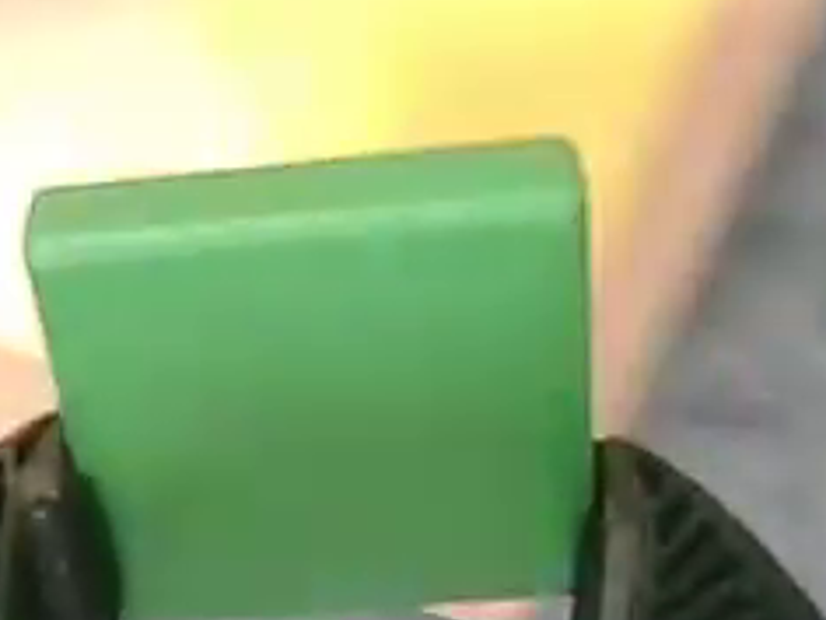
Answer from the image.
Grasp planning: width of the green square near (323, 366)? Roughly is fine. 4 cm
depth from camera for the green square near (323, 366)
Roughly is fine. 11 cm
